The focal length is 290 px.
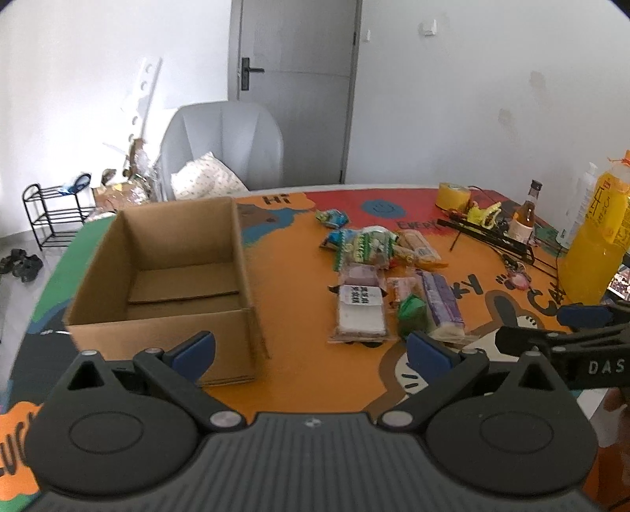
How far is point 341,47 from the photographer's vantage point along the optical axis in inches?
64.83

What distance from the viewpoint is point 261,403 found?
0.246m

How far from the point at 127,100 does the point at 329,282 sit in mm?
1903

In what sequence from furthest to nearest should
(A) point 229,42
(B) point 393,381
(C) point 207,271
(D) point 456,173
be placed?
(A) point 229,42, (D) point 456,173, (C) point 207,271, (B) point 393,381

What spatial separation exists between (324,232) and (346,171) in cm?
184.1

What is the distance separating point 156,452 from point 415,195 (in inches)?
28.98

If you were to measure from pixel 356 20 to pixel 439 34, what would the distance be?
941 millimetres

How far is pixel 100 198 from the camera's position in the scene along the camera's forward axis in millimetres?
1464

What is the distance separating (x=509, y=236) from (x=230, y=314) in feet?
1.963

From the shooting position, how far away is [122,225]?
32.4cm

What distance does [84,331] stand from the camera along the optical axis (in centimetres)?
17.2

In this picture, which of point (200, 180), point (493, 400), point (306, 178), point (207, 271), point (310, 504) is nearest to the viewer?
point (310, 504)

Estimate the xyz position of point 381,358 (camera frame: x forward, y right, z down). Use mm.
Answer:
(295, 74, 101)

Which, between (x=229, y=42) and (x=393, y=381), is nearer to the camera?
(x=393, y=381)

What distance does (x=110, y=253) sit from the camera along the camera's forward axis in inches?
10.89

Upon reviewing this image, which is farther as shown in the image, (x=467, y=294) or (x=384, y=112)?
(x=384, y=112)

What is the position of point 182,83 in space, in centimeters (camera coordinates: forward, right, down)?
(151.1, -84.0, -117.4)

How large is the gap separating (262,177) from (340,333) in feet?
2.987

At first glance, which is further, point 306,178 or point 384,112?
point 306,178

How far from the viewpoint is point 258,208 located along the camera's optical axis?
0.566 m

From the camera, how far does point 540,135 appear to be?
2.148 ft

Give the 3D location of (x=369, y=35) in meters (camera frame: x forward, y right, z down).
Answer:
(1.488, 0.378, -1.518)

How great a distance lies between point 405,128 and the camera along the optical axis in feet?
4.557
